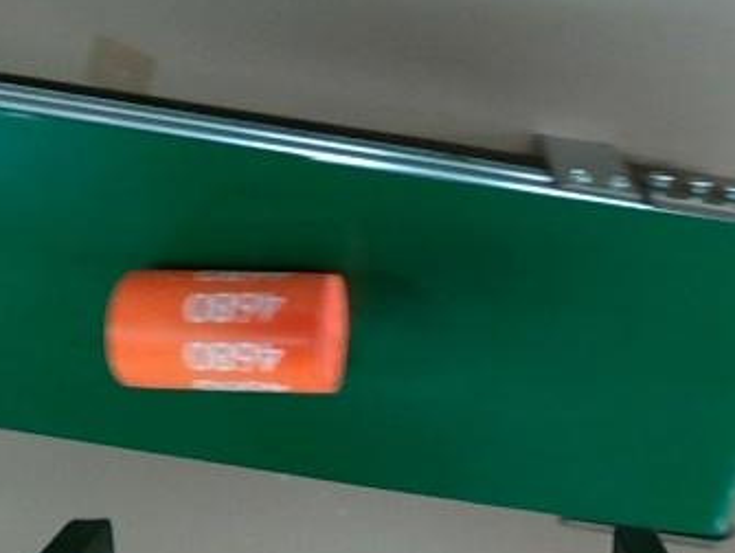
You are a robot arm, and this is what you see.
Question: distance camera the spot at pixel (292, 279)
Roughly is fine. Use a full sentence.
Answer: The spot at pixel (292, 279) appears at a camera distance of 33 cm.

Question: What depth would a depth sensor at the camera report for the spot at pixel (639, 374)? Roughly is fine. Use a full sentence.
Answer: The camera depth at the spot at pixel (639, 374) is 35 cm.

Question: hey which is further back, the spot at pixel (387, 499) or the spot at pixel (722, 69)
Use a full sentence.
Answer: Out of the spot at pixel (387, 499) and the spot at pixel (722, 69), the one further from the camera is the spot at pixel (387, 499).

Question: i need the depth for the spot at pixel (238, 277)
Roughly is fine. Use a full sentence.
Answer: The spot at pixel (238, 277) has a depth from the camera of 33 cm.

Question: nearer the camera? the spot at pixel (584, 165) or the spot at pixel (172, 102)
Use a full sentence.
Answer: Between the spot at pixel (584, 165) and the spot at pixel (172, 102), the one closer to the camera is the spot at pixel (584, 165).

